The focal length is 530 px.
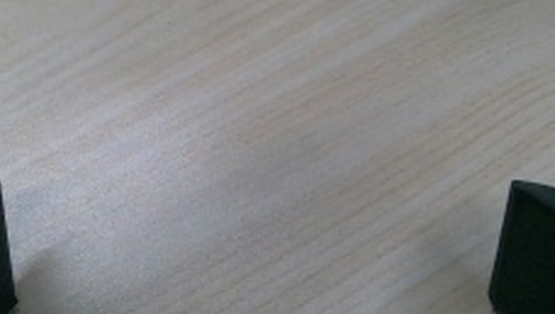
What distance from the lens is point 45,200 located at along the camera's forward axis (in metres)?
0.13

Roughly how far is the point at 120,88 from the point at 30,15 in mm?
45

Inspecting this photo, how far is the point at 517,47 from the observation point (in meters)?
0.18

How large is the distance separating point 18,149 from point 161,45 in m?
0.06

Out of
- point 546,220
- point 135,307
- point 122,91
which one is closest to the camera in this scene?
point 546,220

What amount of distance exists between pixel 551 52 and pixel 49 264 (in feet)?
0.55

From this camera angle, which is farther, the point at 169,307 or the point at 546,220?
the point at 169,307

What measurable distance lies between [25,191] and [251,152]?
0.06 metres

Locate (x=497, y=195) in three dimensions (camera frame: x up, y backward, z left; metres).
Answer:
(-0.011, -0.153, -0.059)

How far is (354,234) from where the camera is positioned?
14.1cm

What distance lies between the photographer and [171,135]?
0.15 m

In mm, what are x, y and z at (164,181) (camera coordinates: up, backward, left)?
(-7, -142, 31)

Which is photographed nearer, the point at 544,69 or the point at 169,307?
the point at 169,307

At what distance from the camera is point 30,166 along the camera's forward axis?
139 mm

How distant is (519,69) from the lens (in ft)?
0.58

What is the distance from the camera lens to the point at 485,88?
172 millimetres

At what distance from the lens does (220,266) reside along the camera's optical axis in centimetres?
13.1

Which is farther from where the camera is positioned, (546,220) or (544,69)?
(544,69)

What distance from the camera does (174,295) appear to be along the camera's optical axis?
0.13m

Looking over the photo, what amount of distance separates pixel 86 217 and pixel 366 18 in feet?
0.37

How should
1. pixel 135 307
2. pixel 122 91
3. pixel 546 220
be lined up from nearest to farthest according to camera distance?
1. pixel 546 220
2. pixel 135 307
3. pixel 122 91

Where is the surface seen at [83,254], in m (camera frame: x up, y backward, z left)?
(-0.025, -0.128, 0.049)

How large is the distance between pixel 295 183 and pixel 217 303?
0.130 feet
